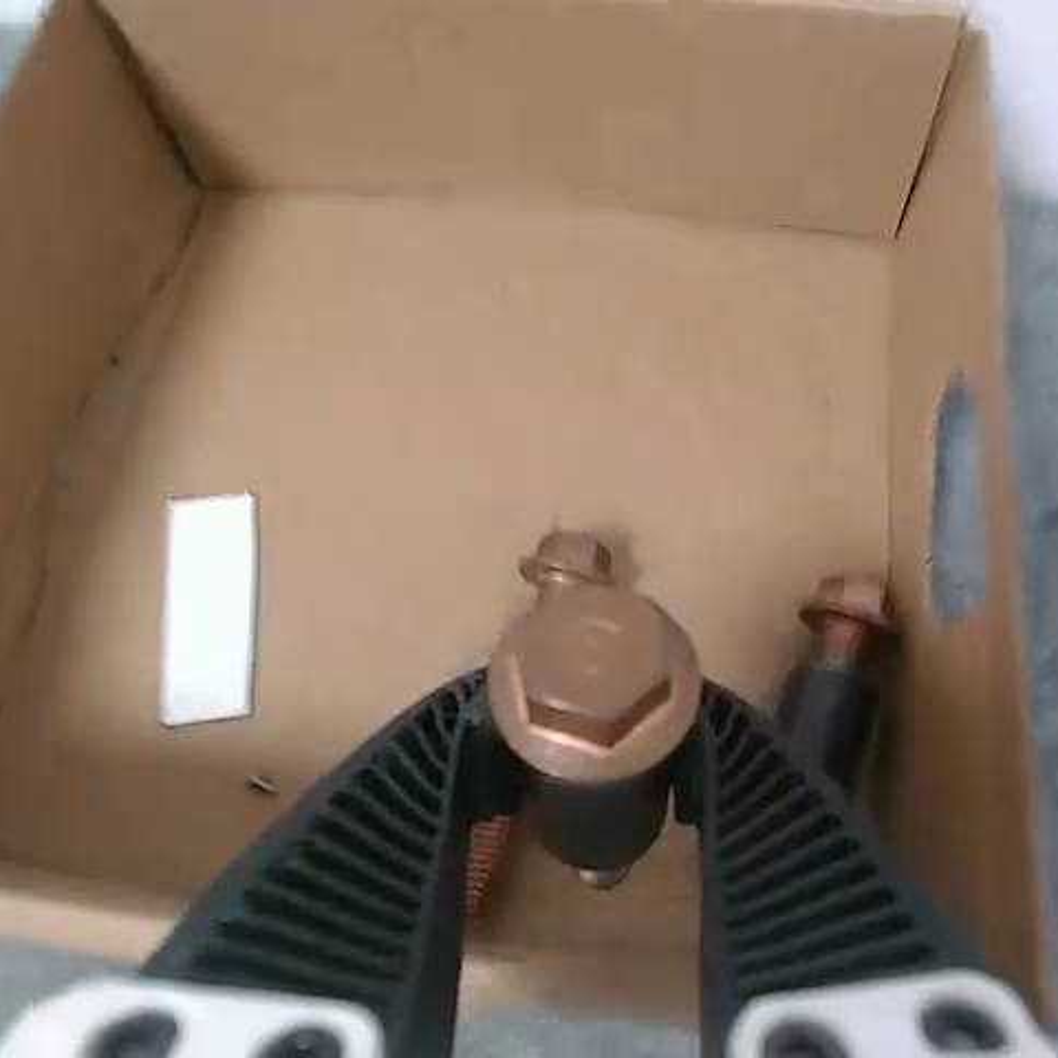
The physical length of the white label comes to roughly 0.051 m.
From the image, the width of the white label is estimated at 0.021 m.
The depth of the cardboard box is 0.251 m.
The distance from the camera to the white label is 0.221 m.
